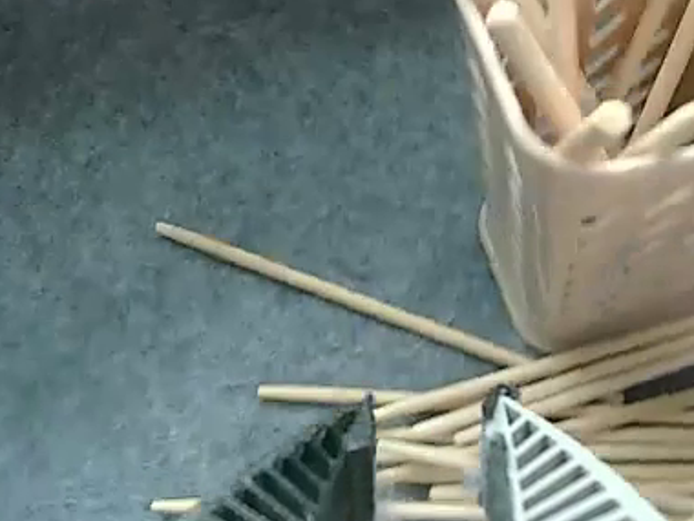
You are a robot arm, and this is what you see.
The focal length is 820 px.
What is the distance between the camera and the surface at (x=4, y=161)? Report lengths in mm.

376

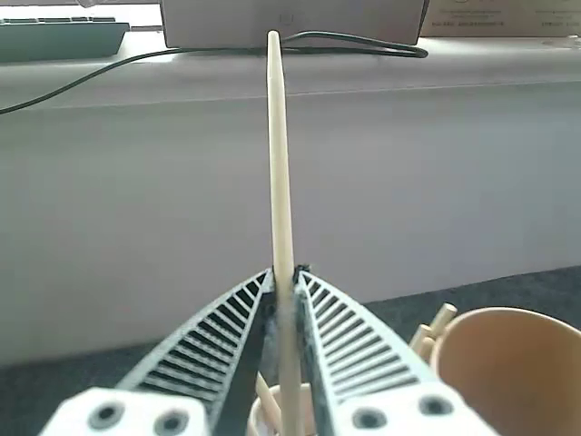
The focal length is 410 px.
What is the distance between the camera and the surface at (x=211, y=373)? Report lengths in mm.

89

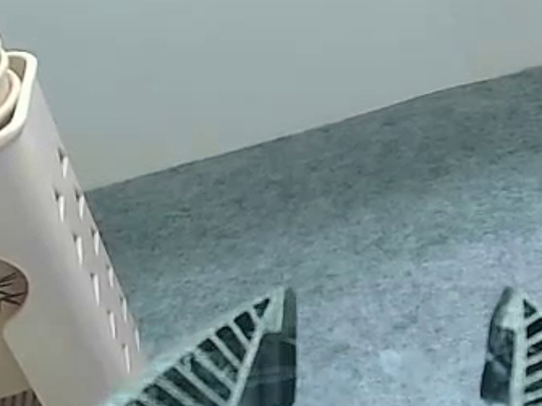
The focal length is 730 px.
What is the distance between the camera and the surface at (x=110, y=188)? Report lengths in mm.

495

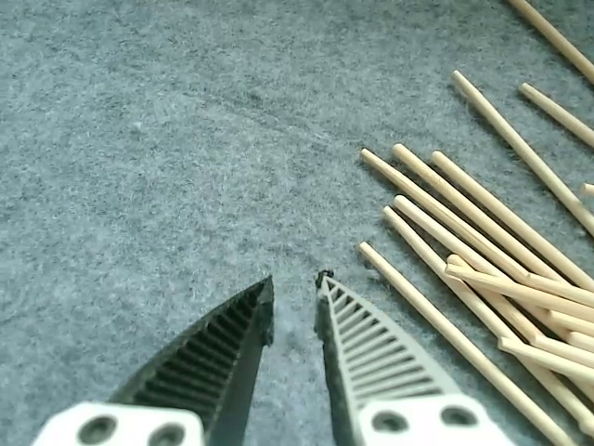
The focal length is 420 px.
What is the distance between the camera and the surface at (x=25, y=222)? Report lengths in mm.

187

